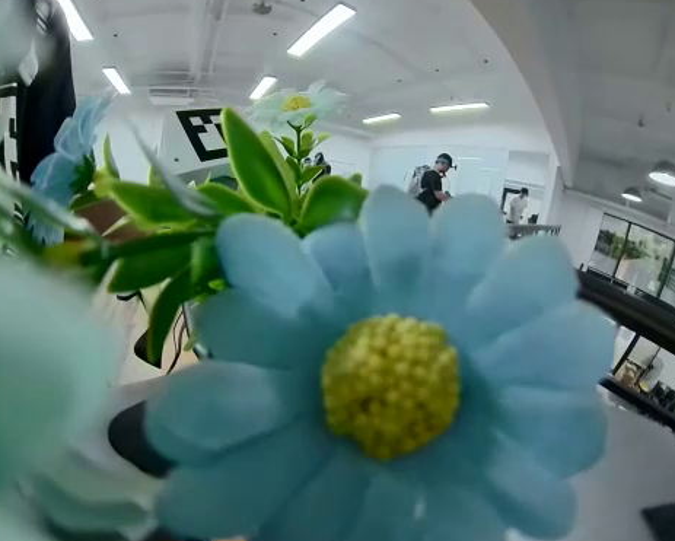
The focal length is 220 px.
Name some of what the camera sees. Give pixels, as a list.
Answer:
- big blue daisy [391, 388]

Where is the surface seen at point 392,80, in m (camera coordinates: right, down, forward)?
(1.332, -4.395, 4.088)

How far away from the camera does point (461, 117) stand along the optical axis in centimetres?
426.0

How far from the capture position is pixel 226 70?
137.71 inches

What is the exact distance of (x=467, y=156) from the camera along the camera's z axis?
441.0cm

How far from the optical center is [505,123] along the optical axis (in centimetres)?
358.8

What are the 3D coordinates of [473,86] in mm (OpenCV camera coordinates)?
(2881, -3799, 3369)

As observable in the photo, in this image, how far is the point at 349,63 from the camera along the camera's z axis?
3.540 m

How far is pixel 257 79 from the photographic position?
13.362 feet

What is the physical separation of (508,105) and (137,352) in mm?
6472

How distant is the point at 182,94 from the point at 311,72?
114.49 inches

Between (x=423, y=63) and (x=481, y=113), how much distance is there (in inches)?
71.06

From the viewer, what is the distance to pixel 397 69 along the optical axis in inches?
140.49

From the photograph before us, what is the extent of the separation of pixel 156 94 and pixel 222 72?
1534mm

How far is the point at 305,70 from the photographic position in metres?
3.862
